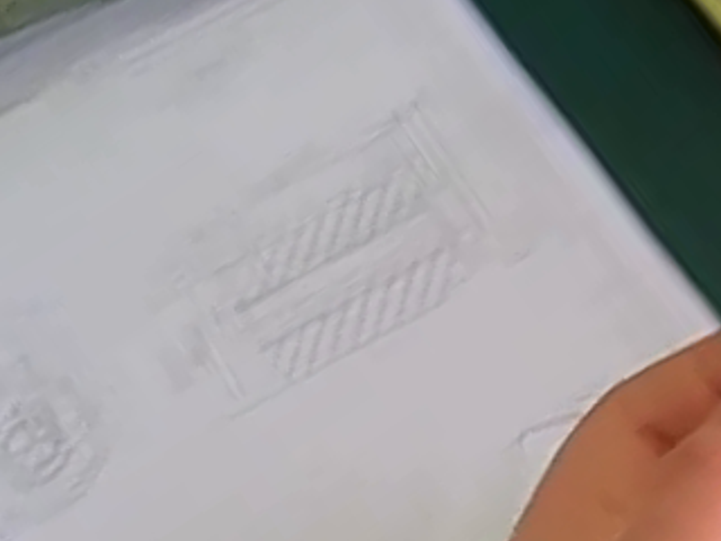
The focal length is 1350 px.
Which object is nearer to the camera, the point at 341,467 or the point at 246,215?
the point at 341,467

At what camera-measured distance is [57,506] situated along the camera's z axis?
0.281m

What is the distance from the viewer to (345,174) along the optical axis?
31.1cm

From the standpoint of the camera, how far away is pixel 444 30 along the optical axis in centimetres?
32.4

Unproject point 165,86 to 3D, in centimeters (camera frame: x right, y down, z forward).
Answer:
(-4.7, -4.4, 32.7)

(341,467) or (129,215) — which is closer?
(341,467)

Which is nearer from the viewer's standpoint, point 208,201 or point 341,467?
point 341,467

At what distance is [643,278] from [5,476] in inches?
5.63

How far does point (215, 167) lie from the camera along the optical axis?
1.038ft

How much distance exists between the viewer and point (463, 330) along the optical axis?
291 mm

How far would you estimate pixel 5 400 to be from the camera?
294 millimetres

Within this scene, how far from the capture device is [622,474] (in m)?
0.231

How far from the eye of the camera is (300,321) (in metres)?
0.296

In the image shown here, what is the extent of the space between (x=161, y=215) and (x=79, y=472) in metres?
0.063

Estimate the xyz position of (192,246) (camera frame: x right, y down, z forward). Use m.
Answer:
(-0.038, -0.005, 0.307)

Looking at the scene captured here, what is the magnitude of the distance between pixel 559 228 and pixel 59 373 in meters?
0.115

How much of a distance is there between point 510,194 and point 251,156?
62mm

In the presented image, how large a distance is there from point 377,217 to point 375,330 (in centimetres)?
2.8

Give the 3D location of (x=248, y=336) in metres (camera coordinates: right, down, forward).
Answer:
(-0.025, 0.015, 0.295)

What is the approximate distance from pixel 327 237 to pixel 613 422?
3.58 inches

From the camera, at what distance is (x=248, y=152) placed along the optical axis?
0.318 meters
